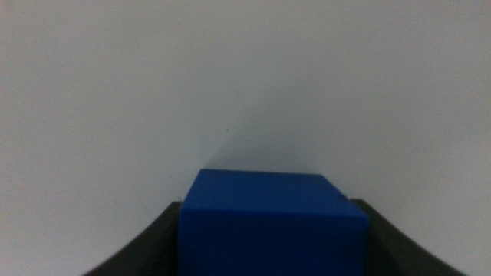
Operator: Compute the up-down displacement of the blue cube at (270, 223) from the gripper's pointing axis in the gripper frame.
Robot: Up 1.6 centimeters.
